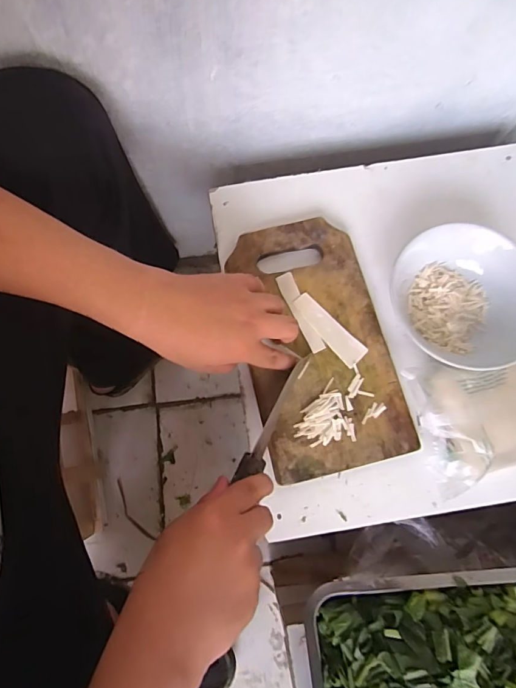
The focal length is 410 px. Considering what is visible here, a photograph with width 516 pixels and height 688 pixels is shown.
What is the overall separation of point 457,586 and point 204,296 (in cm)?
40.0

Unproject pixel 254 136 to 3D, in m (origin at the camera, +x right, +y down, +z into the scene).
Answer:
(-0.006, -0.275, 0.533)

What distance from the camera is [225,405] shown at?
80.4 cm

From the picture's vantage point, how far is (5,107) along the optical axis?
1.221ft

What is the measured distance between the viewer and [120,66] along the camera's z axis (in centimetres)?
39.7

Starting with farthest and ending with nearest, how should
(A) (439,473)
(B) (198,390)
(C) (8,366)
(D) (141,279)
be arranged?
1. (B) (198,390)
2. (C) (8,366)
3. (A) (439,473)
4. (D) (141,279)

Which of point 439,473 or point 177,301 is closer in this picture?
point 177,301

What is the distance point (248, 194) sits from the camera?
0.519 metres

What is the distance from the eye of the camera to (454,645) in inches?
16.64

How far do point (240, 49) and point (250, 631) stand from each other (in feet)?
2.726

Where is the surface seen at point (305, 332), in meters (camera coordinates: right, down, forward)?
(0.052, -0.014, 0.464)

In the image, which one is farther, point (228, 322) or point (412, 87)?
point (412, 87)

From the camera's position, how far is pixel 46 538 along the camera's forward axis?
0.534 m

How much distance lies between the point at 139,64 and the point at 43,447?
0.519 meters

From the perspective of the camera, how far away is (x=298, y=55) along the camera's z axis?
1.378 ft

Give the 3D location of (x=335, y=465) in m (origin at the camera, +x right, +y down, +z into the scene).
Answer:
(0.078, 0.123, 0.436)

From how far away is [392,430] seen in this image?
44.5 centimetres

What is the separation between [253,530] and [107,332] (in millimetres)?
432

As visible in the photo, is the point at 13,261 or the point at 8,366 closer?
the point at 13,261

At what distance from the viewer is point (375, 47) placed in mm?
428

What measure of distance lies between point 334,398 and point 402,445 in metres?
0.083

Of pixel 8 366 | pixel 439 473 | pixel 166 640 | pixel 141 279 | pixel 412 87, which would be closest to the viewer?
pixel 166 640

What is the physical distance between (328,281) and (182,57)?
27.9 centimetres
